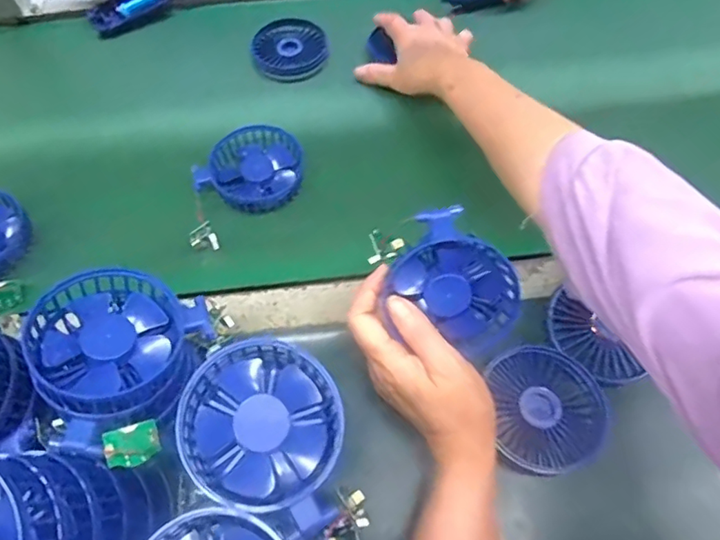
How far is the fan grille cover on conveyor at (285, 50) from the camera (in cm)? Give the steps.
Endpoints: (250, 50), (328, 50)
Physical size ~ 9.1 cm
Size in the image = 328 - 250 = 78 px
Focal length ~ 540 px
Distance = focal length * physical size / size in the image = 540 * 9.1 / 78 = 63.0 cm
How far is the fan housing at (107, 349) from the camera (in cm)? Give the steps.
Endpoints: (21, 337), (216, 337)
Physical size ~ 12.2 cm
Size in the image = 216 - 21 = 195 px
Distance = focal length * physical size / size in the image = 540 * 12.2 / 195 = 33.8 cm
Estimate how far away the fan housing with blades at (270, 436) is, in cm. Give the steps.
Endpoints: (259, 337), (259, 514)
Physical size ~ 10.2 cm
Size in the image = 514 - 337 = 177 px
Distance = focal length * physical size / size in the image = 540 * 10.2 / 177 = 31.1 cm
